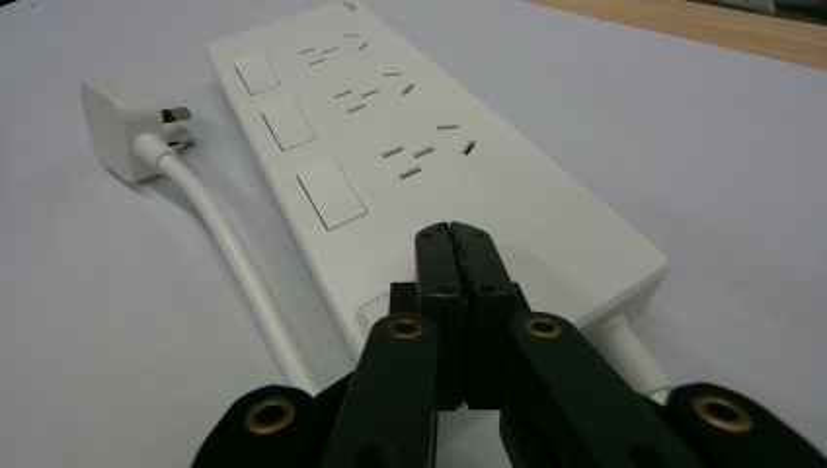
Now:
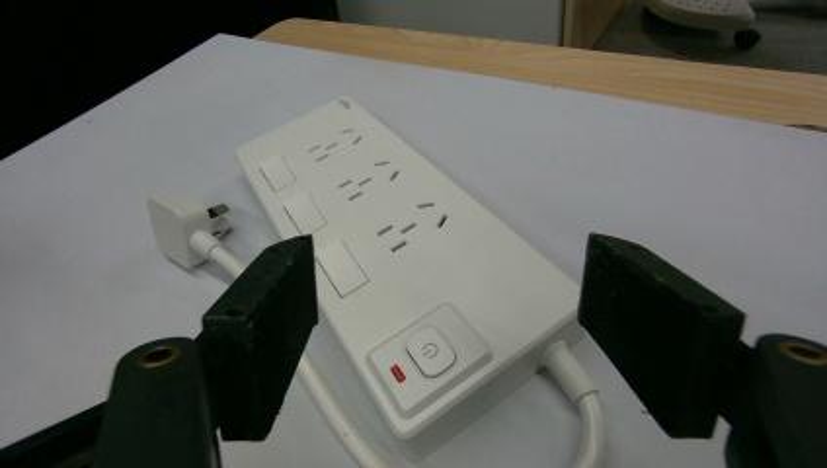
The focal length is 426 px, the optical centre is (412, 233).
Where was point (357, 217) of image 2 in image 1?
[357, 133]
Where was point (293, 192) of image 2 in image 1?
[275, 97]
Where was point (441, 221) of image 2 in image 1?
[468, 147]
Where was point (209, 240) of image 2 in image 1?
[159, 146]
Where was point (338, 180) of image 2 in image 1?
[335, 89]
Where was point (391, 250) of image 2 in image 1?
[398, 177]
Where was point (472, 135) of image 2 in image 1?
[502, 63]
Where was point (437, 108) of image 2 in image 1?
[460, 30]
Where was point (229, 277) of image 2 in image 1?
[184, 199]
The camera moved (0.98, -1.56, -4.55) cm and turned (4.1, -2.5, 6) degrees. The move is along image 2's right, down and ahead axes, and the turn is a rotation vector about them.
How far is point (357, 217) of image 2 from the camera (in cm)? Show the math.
Same point in image 1: (357, 133)
Lens distortion: small
Corrected for the turn = (357, 133) rotated by (-4.1, 2.5, -6) degrees = (368, 170)
Shift in y = 170 - 217 = -47 px
Pixels from centre = 170 - 233 = -63 px
Depth = (focal length * move down - pixels from centre * move ahead) / shift = (426 * (-1.56) - (-63) * (-4.55)) / (-47) = (-664.56 - 286.65) / (-47) = -951.21 / (-47) = 20.2 cm
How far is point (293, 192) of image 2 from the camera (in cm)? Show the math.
Same point in image 1: (275, 97)
Lens distortion: small
Corrected for the turn = (275, 97) rotated by (-4.1, 2.5, -6) degrees = (286, 145)
Shift in y = 145 - 192 = -47 px
Pixels from centre = 145 - 233 = -88 px
Depth = (focal length * move down - pixels from centre * move ahead) / shift = (426 * (-1.56) - (-88) * (-4.55)) / (-47) = (-664.56 - 400.4) / (-47) = -1064.96 / (-47) = 22.7 cm
